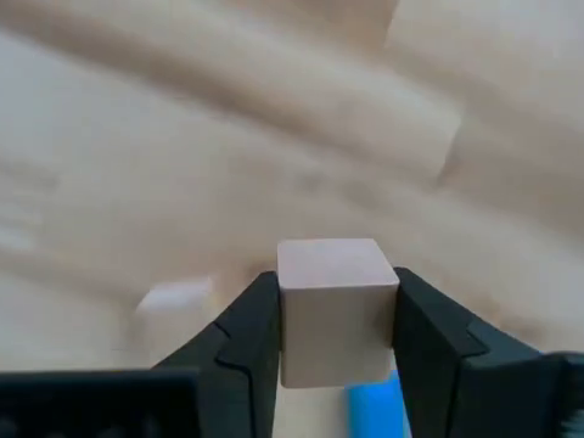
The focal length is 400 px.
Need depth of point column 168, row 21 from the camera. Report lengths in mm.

172mm

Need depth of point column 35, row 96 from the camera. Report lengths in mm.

169mm

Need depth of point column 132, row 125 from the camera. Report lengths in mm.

174mm

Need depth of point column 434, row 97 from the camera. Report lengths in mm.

188mm

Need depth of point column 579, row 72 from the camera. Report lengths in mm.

196mm

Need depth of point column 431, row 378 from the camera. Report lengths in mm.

73mm

